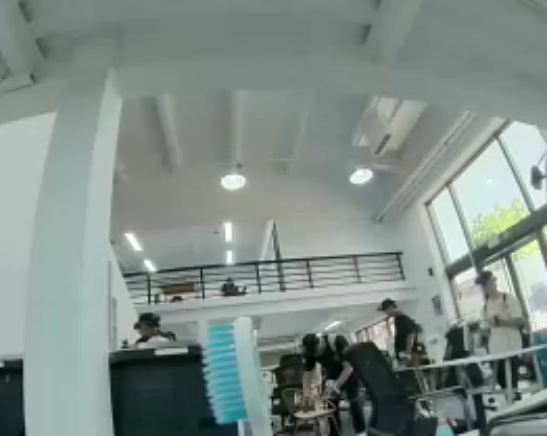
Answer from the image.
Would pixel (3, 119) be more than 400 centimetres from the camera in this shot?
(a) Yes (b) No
b
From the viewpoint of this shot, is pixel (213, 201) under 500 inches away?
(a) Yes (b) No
a
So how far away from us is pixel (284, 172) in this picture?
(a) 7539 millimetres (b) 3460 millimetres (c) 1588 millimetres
a
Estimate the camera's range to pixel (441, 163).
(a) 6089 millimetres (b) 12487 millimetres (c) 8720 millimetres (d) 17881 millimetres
a
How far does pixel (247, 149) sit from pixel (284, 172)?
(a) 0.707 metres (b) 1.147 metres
b
